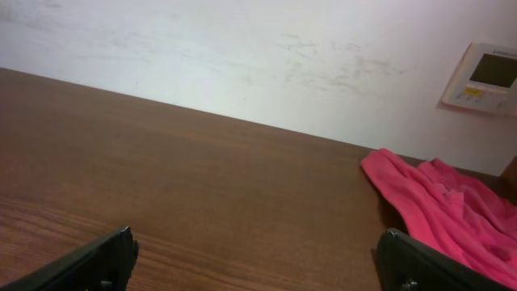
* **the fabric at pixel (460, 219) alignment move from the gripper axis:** right: 29.9 centimeters, down: 18.6 centimeters
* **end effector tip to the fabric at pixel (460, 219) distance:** 42.2 centimeters
